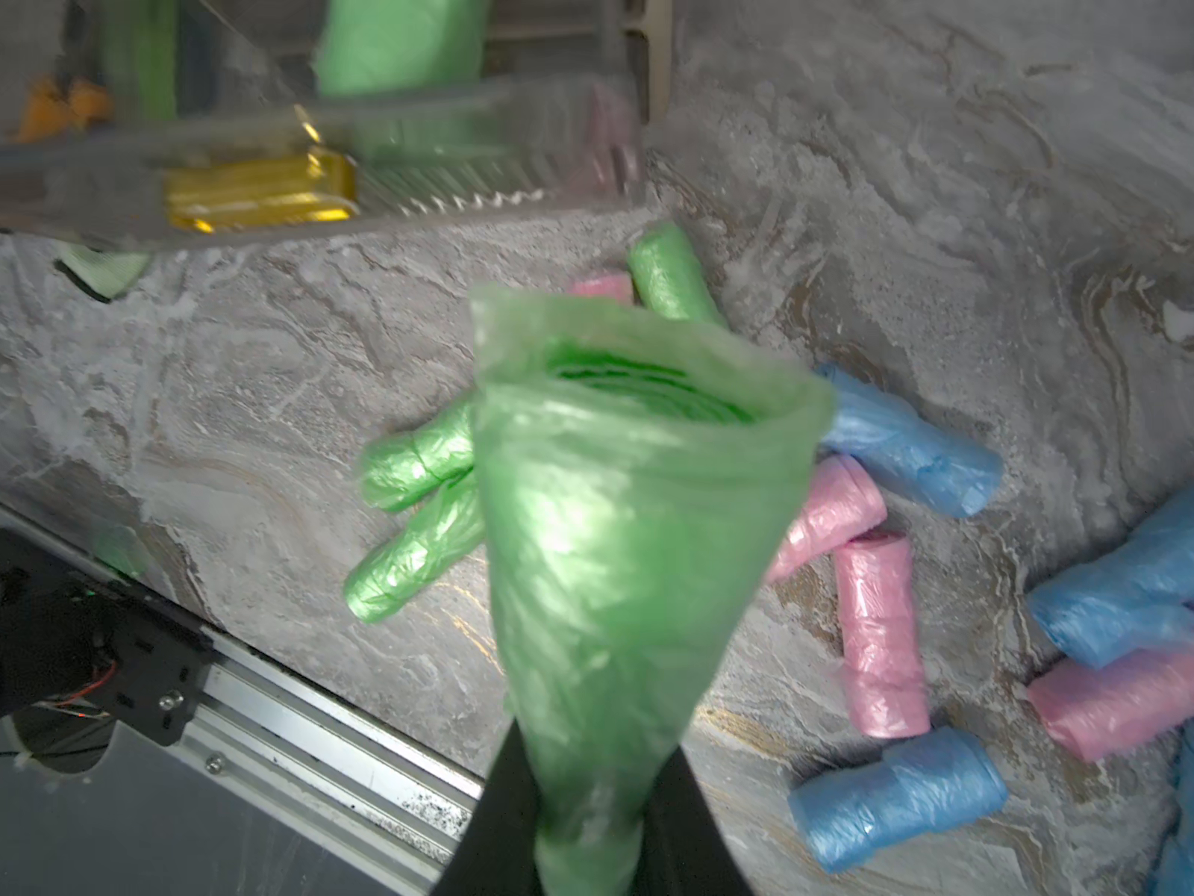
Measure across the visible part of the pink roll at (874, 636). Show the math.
True span ≈ 3.8 cm
Edges: (843, 640), (916, 632)
Apparent span = √((916 − 843)² + (640 − 632)²) = 73 px
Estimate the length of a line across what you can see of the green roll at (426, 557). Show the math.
True span ≈ 3.2 cm
Edges: (402, 532), (441, 573)
Apparent span = √((441 − 402)² + (573 − 532)²) = 57 px
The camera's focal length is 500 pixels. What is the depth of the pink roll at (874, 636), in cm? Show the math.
Distance from the camera = focal length × true span ÷ apparent span = 500 × 3.8 ÷ 73 = 26.0 cm
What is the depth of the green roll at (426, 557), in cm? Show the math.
Distance from the camera = focal length × true span ÷ apparent span = 500 × 3.2 ÷ 57 = 28.1 cm
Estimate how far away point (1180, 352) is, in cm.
26.9
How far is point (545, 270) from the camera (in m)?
0.31
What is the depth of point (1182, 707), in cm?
24.1
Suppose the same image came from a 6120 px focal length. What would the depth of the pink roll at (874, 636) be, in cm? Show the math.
Distance from the camera = focal length × true span ÷ apparent span = 6120 × 3.8 ÷ 73 = 318.6 cm
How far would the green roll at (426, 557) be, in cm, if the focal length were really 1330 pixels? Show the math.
Distance from the camera = focal length × true span ÷ apparent span = 1330 × 3.2 ÷ 57 = 74.7 cm
